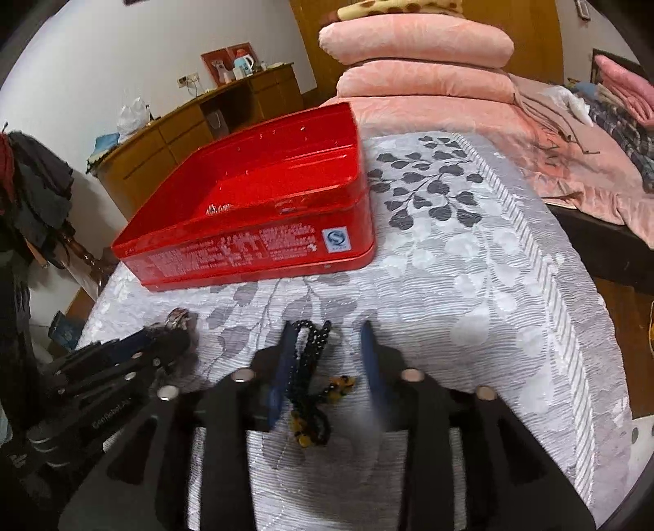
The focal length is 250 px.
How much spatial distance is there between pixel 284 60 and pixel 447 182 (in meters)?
3.59

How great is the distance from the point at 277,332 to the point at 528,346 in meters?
0.16

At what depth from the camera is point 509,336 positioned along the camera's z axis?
116 mm

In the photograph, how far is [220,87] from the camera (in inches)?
56.94

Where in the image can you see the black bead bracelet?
(307, 367)

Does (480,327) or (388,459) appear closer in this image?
(388,459)

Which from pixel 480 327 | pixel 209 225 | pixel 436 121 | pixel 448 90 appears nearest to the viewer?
pixel 480 327

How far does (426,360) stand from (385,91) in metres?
0.85

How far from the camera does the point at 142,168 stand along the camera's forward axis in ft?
3.69

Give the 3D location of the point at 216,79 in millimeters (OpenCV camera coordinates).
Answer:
(-1092, -1850, 1768)

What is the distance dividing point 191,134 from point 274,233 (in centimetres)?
176.0

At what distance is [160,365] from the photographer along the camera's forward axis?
124 millimetres

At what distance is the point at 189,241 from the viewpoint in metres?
0.17

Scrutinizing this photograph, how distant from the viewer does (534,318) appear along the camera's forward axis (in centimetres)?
11.6

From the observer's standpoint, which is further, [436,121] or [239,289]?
[436,121]

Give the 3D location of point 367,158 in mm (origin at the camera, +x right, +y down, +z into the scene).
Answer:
(48, -135, 287)

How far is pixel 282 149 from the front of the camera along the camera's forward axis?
33.0 cm

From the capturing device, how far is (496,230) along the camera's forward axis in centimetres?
16.8
